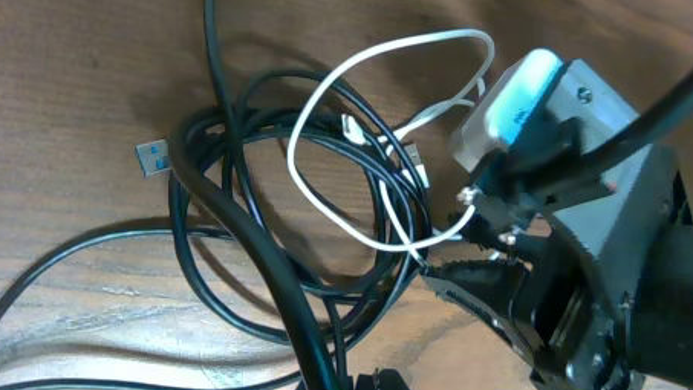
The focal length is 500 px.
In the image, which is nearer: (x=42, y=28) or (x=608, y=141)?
(x=608, y=141)

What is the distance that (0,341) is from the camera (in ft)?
0.68

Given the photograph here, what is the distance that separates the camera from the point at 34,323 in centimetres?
21.1

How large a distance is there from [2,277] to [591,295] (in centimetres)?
23.4

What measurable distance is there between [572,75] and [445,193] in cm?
14.0

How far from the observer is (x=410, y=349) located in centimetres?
27.8

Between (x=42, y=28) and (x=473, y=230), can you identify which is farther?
(x=473, y=230)

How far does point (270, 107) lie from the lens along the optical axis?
249 mm

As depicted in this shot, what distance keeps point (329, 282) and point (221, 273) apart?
2.23 inches

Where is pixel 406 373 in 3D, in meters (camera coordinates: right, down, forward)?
(0.034, 0.102, 0.276)

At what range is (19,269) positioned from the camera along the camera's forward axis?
0.689 ft

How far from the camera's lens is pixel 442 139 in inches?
11.46

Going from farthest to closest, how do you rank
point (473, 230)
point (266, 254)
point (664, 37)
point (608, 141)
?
1. point (664, 37)
2. point (473, 230)
3. point (608, 141)
4. point (266, 254)

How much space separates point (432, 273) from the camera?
24.0 cm

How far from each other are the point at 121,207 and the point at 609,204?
0.657 feet

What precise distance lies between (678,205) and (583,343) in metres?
0.08

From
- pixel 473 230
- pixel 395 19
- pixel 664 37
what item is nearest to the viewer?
pixel 473 230

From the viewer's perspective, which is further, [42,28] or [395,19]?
[395,19]

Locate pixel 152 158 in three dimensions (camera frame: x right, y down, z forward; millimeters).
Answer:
(-90, -17, 231)

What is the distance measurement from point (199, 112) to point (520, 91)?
0.494ft

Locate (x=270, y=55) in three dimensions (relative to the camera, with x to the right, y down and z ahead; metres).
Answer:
(-0.039, -0.070, 0.255)

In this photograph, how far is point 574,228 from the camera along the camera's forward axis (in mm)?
157

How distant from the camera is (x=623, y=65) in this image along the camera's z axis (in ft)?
1.14
